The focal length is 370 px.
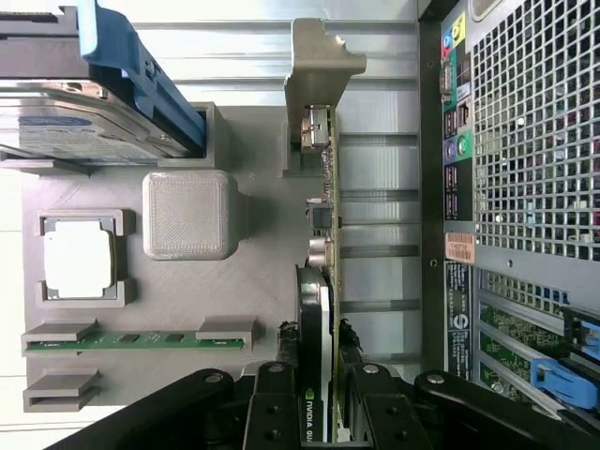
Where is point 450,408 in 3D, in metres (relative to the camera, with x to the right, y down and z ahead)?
(0.038, 0.045, 0.093)

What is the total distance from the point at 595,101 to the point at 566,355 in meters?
0.095

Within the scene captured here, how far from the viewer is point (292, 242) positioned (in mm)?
260

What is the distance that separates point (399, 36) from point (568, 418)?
245 mm

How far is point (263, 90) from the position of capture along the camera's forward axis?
26.2 cm

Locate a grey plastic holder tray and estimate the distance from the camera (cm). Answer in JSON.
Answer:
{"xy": [252, 280], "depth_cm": 26.0}

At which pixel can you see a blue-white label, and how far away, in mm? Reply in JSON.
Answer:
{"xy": [74, 131], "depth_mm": 154}

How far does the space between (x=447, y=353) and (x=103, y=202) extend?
25.9 cm

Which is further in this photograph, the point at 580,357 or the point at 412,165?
the point at 412,165

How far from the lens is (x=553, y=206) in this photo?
148 mm

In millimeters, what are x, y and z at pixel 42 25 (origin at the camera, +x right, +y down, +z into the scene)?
(-74, -58, 105)

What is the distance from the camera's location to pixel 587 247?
0.132m

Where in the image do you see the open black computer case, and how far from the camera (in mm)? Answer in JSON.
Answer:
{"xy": [534, 141], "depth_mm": 158}

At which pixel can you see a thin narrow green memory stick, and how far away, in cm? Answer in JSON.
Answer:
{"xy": [131, 339], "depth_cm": 24.2}

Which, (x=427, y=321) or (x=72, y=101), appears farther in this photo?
(x=427, y=321)

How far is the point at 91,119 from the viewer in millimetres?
135

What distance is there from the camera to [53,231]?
24.0 centimetres

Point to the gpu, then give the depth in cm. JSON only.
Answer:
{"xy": [324, 280], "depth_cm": 14.1}

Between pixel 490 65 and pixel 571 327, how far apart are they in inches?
5.40

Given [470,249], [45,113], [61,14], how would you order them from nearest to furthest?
[61,14] < [45,113] < [470,249]

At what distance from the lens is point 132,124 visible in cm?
14.4

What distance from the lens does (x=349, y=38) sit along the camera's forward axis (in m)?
0.261

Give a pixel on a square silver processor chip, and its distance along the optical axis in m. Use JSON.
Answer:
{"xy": [80, 258], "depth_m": 0.238}
